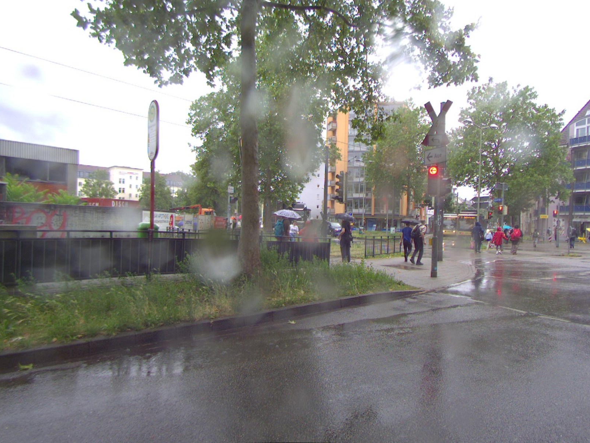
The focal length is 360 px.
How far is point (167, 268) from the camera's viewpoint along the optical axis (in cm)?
764

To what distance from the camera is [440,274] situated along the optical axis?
1047 cm

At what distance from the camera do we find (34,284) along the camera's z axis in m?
5.26

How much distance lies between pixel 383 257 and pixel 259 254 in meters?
8.99

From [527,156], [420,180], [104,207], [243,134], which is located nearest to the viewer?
[243,134]

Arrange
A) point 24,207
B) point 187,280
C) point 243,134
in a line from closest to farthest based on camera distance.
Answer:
point 187,280 → point 243,134 → point 24,207

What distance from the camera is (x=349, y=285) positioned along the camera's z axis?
7.85m

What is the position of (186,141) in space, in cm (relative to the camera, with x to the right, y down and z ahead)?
(-787, -560, 2640)

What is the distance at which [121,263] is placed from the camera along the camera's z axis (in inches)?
274

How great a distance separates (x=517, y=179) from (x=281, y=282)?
3392cm

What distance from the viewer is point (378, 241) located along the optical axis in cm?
1738

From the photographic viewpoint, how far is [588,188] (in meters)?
45.3

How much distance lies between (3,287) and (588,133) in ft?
188

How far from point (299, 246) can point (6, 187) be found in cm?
1351

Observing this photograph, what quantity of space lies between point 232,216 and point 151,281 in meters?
1.85

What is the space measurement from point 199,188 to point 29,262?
169ft

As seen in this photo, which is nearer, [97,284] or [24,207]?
[97,284]

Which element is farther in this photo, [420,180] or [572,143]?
[572,143]

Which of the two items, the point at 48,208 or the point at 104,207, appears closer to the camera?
the point at 48,208

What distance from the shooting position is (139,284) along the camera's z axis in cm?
636

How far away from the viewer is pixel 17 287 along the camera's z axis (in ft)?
16.7

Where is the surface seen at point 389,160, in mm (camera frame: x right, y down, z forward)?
(14533, -8959, 55951)

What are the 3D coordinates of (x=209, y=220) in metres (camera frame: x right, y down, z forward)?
(-8.87, -0.13, 37.55)
